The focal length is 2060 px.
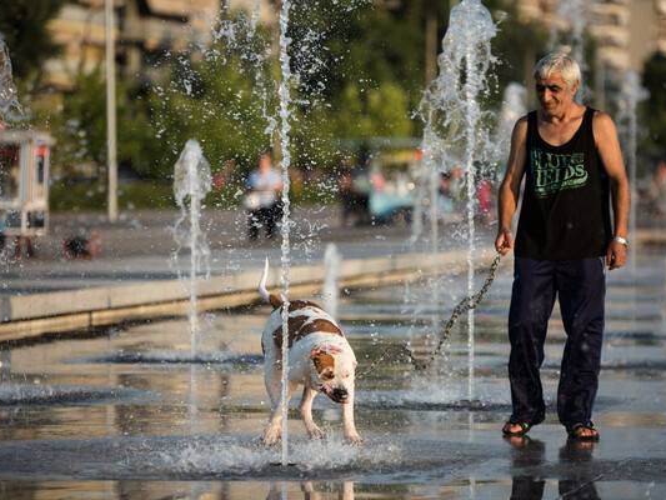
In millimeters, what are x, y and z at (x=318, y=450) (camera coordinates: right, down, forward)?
(-61, 809, 8305)

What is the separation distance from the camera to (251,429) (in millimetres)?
9237

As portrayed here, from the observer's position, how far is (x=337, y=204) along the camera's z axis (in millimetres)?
74438

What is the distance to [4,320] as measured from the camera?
615 inches

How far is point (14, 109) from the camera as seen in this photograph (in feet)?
118

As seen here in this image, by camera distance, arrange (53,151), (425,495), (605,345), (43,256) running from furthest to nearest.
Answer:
(53,151), (43,256), (605,345), (425,495)

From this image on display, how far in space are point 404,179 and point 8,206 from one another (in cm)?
2878

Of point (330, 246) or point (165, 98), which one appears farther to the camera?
point (165, 98)

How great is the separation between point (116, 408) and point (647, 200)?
231 feet

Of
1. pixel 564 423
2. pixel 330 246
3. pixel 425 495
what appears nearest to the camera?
pixel 425 495

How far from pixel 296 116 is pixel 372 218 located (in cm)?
1105

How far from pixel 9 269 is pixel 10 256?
10.5 ft

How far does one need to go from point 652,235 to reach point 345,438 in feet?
124

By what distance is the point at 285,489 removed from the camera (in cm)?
734

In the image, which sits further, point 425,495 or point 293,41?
point 293,41

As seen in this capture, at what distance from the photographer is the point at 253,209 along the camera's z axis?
139 ft

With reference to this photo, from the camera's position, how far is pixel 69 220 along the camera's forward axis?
4795 cm

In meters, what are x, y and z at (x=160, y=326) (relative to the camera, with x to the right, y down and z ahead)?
(-1.39, 0.62, 16.54)

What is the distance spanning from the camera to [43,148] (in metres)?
34.0

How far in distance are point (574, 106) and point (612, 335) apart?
7.19m

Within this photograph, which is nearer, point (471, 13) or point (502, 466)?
point (502, 466)

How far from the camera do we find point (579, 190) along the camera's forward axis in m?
9.06

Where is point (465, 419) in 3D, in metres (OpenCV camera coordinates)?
(0.64, 0.81, 9.89)
